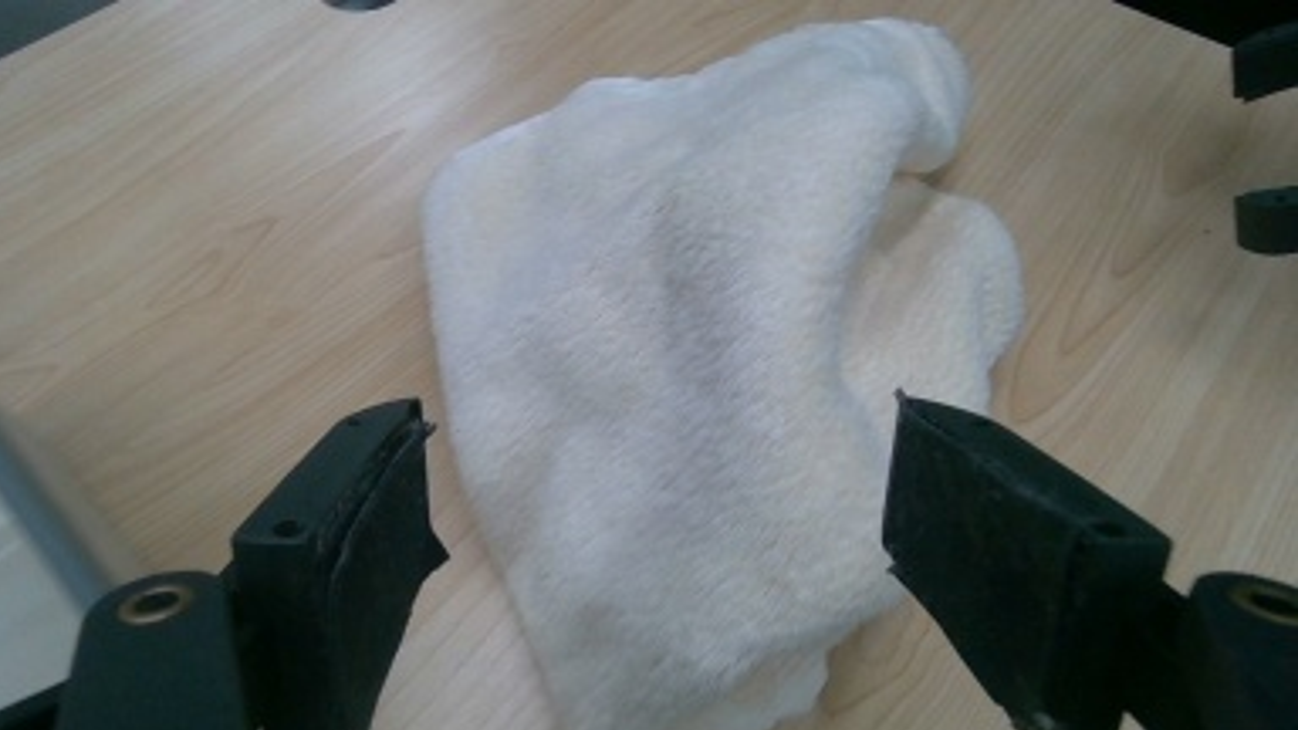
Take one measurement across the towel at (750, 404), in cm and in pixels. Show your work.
Actual size ≈ 20.8 cm
Endpoints: (660, 80), (827, 682)
Size in the image = √((827 − 660)² + (682 − 80)²) = 625 px
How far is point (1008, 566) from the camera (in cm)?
7.7
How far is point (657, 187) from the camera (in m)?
0.20
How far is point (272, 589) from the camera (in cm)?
6.7
